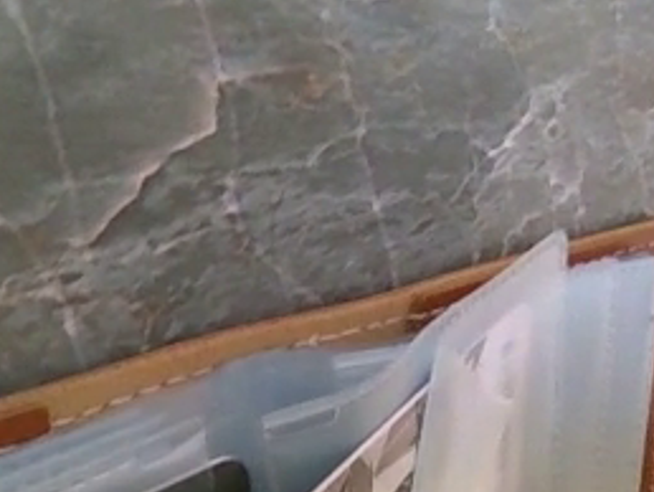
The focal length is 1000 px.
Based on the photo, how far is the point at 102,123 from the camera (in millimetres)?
84

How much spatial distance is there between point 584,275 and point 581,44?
3.0cm

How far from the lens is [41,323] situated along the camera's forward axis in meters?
0.084

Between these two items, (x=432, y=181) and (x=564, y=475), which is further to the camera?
(x=564, y=475)

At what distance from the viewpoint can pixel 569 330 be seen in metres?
0.130

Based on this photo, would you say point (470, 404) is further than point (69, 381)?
Yes

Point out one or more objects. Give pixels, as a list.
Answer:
- clear sleeve [576, 404]

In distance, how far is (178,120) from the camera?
0.089 m

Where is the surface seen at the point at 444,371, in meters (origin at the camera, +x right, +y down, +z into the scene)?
(0.012, 0.013, 0.101)

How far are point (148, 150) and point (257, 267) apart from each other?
1.7 centimetres

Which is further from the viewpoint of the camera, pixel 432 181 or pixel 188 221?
pixel 432 181

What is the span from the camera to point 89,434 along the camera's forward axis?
0.083 metres

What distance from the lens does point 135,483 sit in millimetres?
80

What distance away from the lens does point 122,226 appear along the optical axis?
8.7cm

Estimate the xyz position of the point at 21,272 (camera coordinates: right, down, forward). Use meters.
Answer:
(-0.025, 0.002, 0.082)

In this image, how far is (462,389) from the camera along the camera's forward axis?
10.5 cm

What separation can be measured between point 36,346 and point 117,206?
14mm
